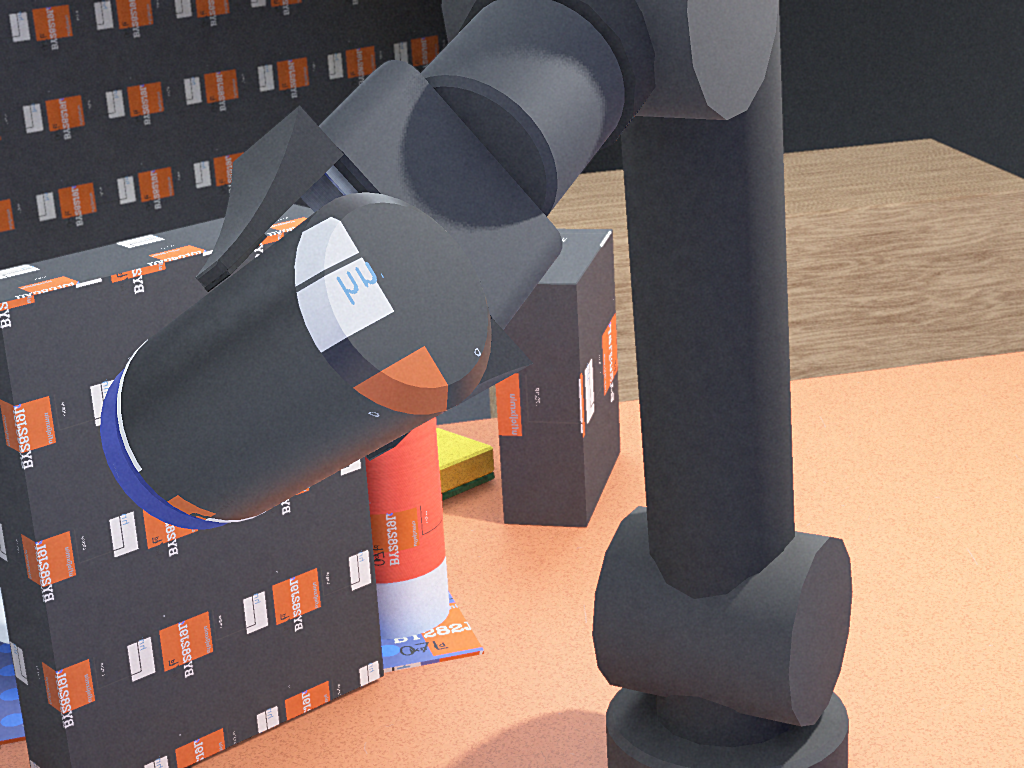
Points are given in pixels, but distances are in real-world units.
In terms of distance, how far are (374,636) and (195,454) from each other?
542 mm

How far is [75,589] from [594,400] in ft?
1.60

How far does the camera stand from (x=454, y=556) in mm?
1251

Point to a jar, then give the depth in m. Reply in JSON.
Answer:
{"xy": [298, 365], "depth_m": 0.498}

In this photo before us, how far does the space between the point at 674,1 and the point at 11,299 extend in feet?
1.24

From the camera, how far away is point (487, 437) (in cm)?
146.9

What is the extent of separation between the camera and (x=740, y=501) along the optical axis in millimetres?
874

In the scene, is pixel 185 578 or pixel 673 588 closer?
pixel 673 588

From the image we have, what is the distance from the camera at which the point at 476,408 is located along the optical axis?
4.08 metres

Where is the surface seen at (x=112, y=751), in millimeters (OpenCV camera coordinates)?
(-220, 202, 960)

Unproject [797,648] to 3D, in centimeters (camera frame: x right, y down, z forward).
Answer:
(14.4, 13.4, 88.4)

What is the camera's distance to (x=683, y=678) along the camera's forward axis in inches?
35.90

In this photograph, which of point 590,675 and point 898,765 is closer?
point 898,765

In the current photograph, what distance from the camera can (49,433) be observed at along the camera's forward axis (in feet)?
2.93

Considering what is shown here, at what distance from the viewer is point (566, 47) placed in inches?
25.56

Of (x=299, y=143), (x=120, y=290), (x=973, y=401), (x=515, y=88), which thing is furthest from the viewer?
(x=973, y=401)

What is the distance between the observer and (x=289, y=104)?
462.2 cm

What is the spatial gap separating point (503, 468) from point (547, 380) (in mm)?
79
